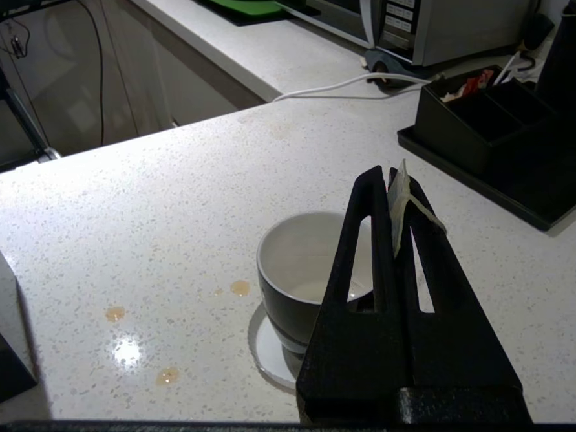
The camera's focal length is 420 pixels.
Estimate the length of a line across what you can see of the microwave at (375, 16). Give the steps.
Real size ≈ 50.6 cm
Edge pixels: (294, 16), (527, 16)
Size in pixels = 527 - 294 = 233 px
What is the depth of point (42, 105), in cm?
147.8
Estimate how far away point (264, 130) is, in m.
0.610
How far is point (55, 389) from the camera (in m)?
0.307
